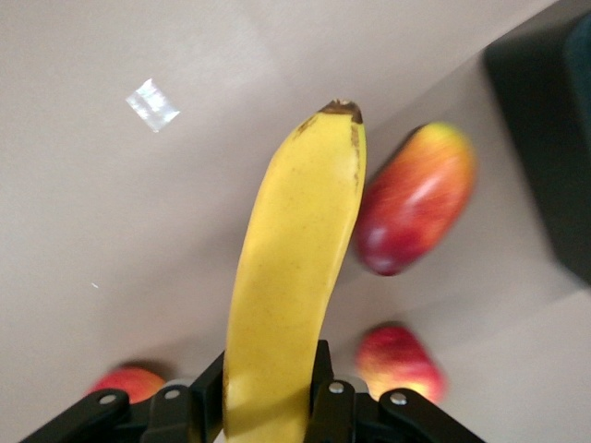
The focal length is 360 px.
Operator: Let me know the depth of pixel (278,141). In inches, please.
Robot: 10.9 in.
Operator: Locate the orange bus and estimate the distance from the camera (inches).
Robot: No orange bus visible.
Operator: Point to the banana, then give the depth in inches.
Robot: (293,276), 4.5 in
